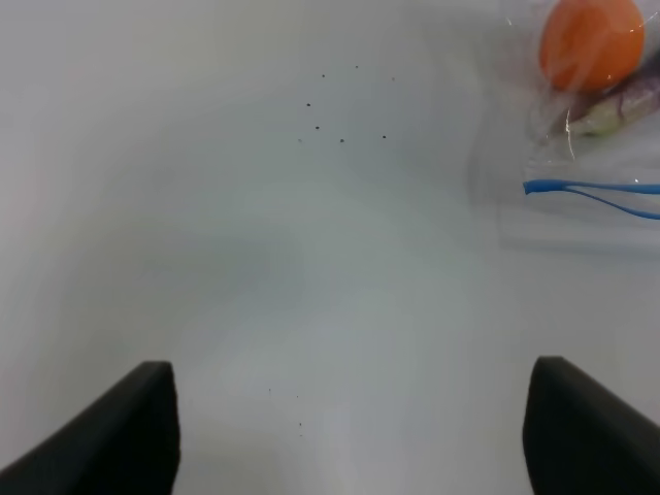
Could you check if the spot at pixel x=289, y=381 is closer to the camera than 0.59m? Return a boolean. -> true
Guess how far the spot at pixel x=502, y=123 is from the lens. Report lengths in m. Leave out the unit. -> 0.482
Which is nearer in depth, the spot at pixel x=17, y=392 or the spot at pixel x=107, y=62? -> spot at pixel x=17, y=392
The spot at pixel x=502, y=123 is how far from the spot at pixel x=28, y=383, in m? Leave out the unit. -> 0.380
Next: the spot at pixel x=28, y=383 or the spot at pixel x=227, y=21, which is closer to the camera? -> spot at pixel x=28, y=383
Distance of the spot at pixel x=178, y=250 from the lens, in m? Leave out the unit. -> 0.436
